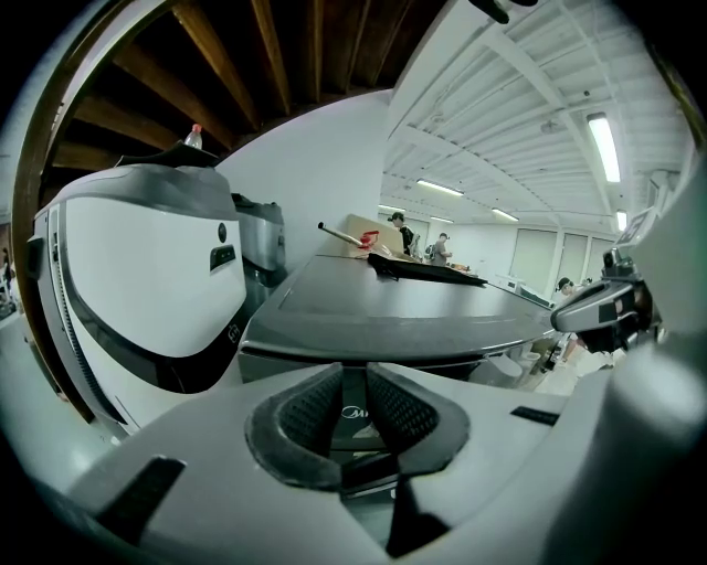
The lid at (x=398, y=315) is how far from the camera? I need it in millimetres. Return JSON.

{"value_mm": 181}

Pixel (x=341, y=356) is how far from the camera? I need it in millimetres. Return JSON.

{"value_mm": 110}

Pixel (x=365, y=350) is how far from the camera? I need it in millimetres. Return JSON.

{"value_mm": 116}

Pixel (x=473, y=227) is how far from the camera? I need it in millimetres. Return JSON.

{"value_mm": 4386}

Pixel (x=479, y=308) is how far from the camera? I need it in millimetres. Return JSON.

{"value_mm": 228}

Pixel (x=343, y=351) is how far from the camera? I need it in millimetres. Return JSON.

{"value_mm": 113}

